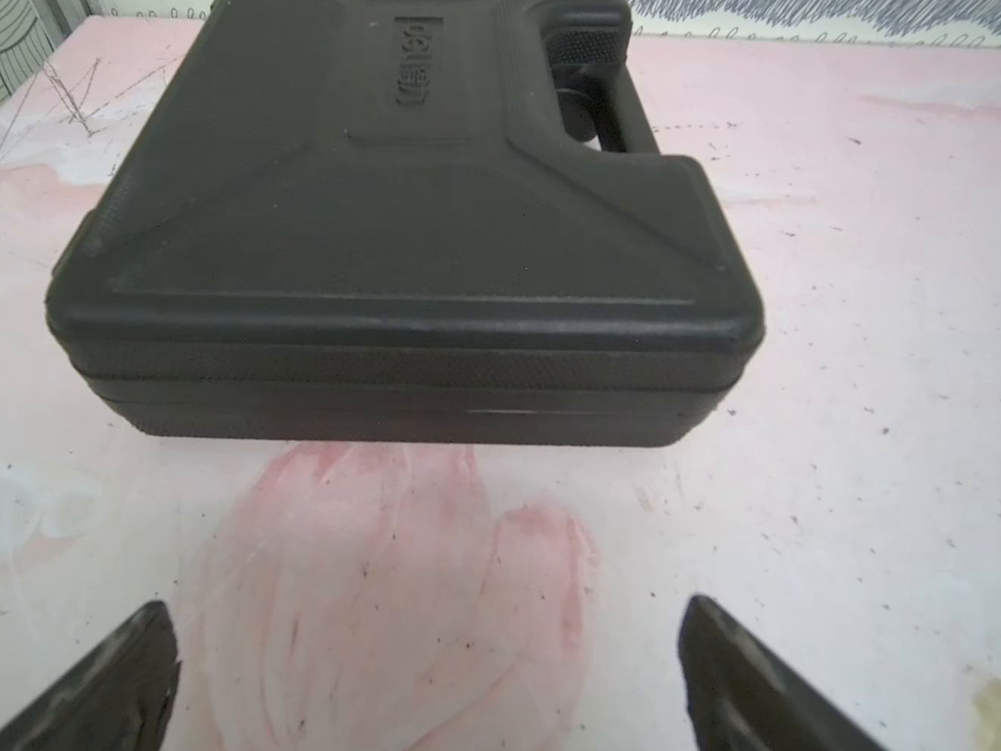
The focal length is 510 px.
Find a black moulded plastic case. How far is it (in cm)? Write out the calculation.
Position in the image: (363, 255)
Endpoints: (107, 190), (715, 199)
Size in the image = √((715 - 107)² + (199 - 190)²) = 608 px
Physical size ≈ 17.3 cm
Depth = focal length × physical size / size in the image = 510 × 17.3 / 608 = 14.5 cm
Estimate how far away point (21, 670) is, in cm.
13.6
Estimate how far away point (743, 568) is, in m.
0.151
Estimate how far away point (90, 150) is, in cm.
26.7
